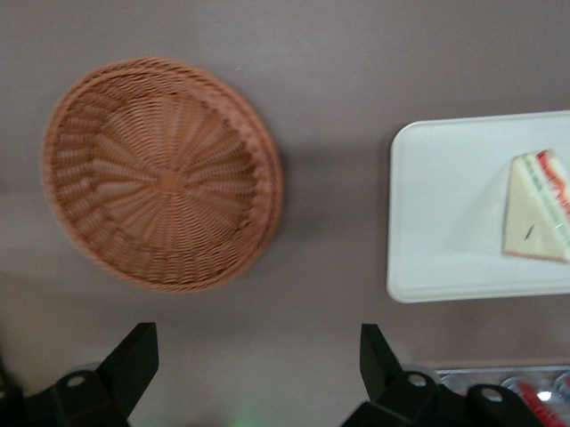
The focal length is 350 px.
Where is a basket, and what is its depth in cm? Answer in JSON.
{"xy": [163, 180], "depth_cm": 45.8}
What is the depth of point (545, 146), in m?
0.447
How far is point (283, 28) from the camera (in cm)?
40.5
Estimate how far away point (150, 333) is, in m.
0.141
